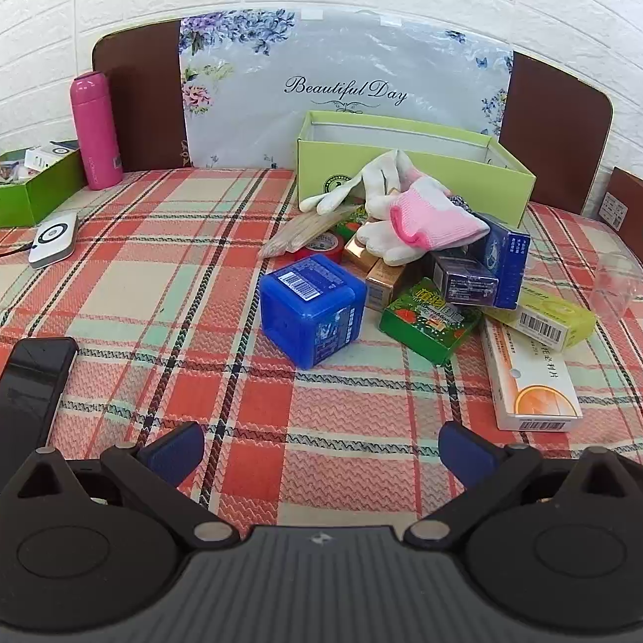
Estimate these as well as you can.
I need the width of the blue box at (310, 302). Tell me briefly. Approximately 76 mm.
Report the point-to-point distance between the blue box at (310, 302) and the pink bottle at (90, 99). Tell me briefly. About 486 mm apart.
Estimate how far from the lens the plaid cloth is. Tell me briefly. Depth: 309 mm.
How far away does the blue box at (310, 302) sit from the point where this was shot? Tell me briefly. About 229 mm.
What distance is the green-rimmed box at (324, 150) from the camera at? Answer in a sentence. Its depth is about 353 mm.
